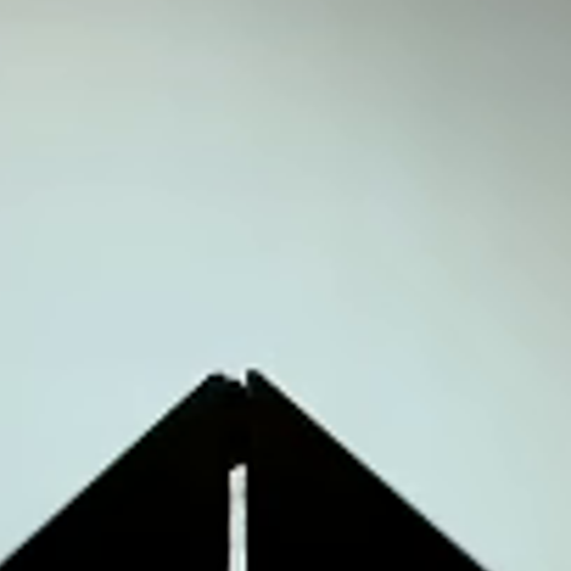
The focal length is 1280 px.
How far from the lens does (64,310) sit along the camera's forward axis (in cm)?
54.0

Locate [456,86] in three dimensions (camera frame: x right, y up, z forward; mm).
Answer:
(76, 89, 578)

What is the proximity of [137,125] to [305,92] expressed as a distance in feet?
0.25

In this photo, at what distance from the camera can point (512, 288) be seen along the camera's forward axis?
22.52 inches

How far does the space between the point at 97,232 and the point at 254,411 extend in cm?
40.3

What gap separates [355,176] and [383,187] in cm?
1.3

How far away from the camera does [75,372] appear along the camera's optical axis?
1.762 feet

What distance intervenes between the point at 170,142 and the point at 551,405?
0.20 m

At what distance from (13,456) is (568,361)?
24.2 centimetres

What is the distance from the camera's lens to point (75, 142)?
0.55 meters

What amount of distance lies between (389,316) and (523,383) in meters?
0.07

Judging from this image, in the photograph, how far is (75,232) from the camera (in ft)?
1.79

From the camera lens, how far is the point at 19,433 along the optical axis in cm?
53.0

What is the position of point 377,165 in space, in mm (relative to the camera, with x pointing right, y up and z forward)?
(41, 53, 569)

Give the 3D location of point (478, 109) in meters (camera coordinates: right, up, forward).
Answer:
(0.086, 0.079, 0.578)

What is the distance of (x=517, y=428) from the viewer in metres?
0.56

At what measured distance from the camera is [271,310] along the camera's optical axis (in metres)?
0.55

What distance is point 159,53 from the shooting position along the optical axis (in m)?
0.56
